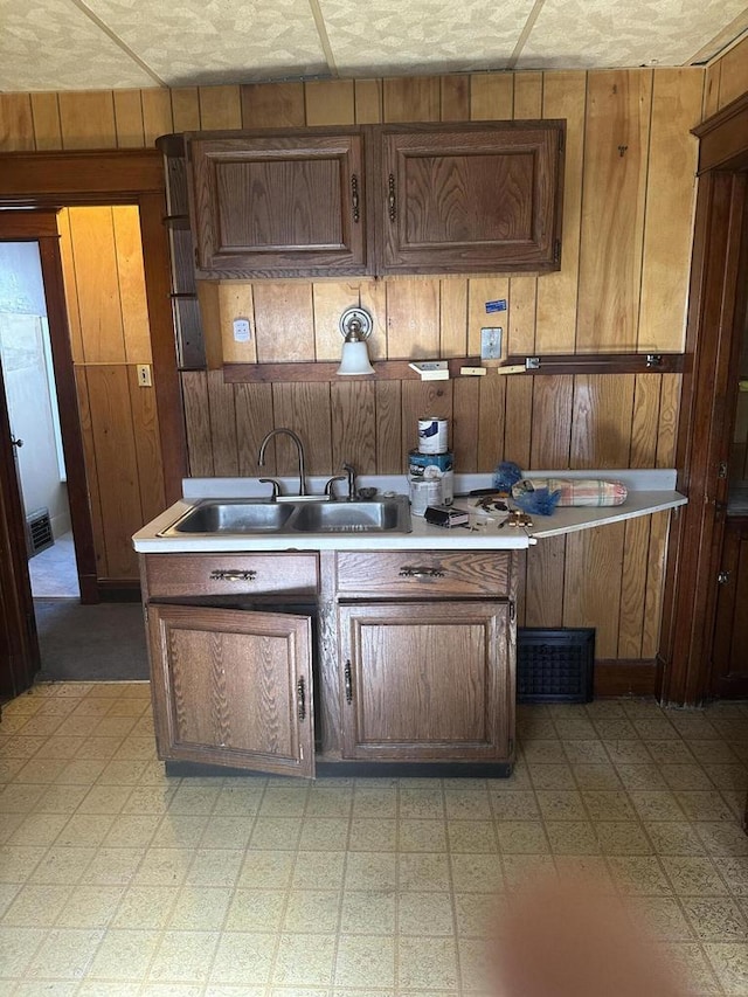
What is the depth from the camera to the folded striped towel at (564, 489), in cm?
240.4
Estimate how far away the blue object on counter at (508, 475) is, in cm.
256.4
